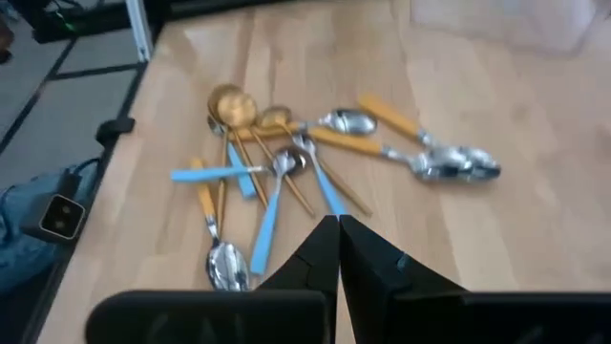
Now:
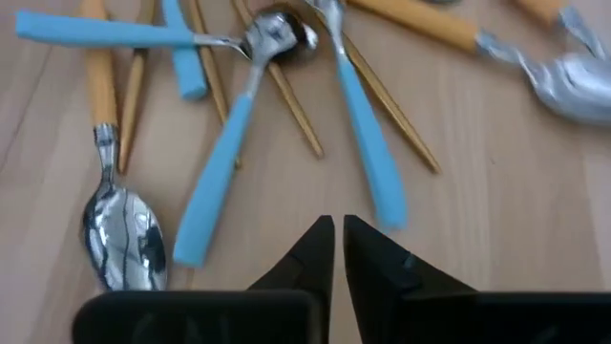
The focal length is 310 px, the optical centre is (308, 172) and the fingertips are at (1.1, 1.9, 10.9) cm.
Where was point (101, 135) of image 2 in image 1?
[209, 220]
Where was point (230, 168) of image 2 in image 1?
[272, 228]
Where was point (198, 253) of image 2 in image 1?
[261, 268]
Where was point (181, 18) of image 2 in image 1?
[239, 161]
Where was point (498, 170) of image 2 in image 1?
[400, 210]
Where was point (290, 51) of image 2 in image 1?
[293, 168]
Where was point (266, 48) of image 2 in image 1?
[282, 168]
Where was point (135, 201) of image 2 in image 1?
[229, 248]
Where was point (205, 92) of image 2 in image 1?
[255, 193]
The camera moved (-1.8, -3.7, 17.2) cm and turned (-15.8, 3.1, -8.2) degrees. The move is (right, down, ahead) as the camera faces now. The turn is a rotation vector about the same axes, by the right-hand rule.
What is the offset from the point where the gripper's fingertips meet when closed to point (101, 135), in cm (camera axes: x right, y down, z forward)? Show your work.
Match in image 1: (209, 220)
Lens distortion: small
With the camera's turn undone = (209, 220) rotated by (15.8, -3.1, 8.2) degrees = (190, 118)
Parallax in x = 190 - 101 = 89 px
Pixels from centre = 190 - 308 = -118 px
Depth = (focal length * move right - pixels from centre * move ahead) / parallax = (310 * (-1.8) - (-118) * 17.2) / 89 = (-558 - (-2029.6)) / 89 = 1471.6 / 89 = 16.5 cm
Right of the camera = (x - centre x) * depth / focal length = (101 - 308) * 16.5 / 310 = -11.0 cm
Down from the camera = (y - centre y) * depth / focal length = (135 - 172) * 16.5 / 310 = -2.0 cm
From the fingertips = (right, down, depth) - fingertips = (-11.0, -2.0, 16.5) - (1.1, 1.9, 10.9) = (-12.1, -3.9, 5.6) cm
Is that point where the fingertips would close? no
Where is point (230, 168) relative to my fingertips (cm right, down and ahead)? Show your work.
Match in image 1: (272, 228)
Lens distortion: small
With the camera's turn undone = (272, 228) rotated by (15.8, -3.1, 8.2) degrees = (254, 135)
Parallax in y = 135 - 168 = -33 px
Pixels from centre = 135 - 172 = -37 px
Depth = (focal length * move down - pixels from centre * move ahead) / parallax = (310 * (-3.7) - (-37) * 17.2) / (-33) = (-1147 - (-636.4)) / (-33) = -510.6 / (-33) = 15.5 cm
Right of the camera = (x - centre x) * depth / focal length = (230 - 308) * 15.5 / 310 = -3.9 cm
Down from the camera = (y - centre y) * depth / focal length = (168 - 172) * 15.5 / 310 = -0.2 cm
From the fingertips = (right, down, depth) - fingertips = (-3.9, -0.2, 15.5) - (1.1, 1.9, 10.9) = (-5.0, -2.1, 4.6) cm
Is that point where the fingertips would close? no
